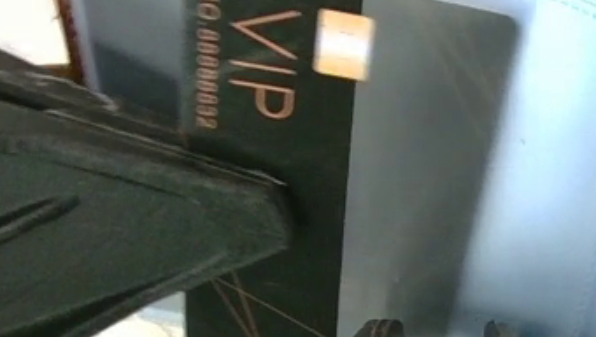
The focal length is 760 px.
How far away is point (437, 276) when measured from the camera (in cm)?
14.3

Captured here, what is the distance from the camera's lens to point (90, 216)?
139mm

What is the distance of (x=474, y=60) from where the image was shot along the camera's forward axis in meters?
0.122

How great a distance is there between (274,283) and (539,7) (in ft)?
0.247

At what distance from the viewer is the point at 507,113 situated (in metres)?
0.121

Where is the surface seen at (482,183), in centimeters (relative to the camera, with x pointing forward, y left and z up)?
(12.9, -3.2, -0.2)

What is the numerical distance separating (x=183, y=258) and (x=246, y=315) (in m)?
0.023

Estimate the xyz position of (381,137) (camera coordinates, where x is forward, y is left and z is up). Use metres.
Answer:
(0.135, -0.015, 0.005)

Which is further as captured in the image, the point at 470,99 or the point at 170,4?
the point at 170,4

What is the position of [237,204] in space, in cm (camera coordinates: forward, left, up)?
(13.9, 1.0, -0.6)

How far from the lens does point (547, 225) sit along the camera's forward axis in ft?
0.399

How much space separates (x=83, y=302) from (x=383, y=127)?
0.209 feet

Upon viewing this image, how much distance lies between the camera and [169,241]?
0.142 metres

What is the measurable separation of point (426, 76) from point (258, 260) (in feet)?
0.168

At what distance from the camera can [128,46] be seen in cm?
16.0

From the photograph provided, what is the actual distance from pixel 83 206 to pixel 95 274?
0.58 inches

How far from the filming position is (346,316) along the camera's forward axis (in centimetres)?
15.5

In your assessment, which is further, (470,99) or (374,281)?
(374,281)

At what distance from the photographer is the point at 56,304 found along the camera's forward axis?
149mm

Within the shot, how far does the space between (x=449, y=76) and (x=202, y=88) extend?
43 mm
